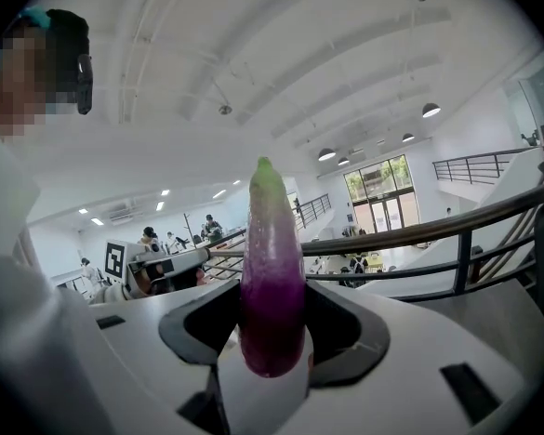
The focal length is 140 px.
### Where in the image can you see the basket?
This photo doesn't show any basket.

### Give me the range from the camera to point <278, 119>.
~3.2m.

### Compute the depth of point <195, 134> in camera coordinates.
~2.2m.

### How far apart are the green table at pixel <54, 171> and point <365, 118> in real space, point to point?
The camera can't see the green table from here.

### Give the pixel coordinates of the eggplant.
<272, 277>

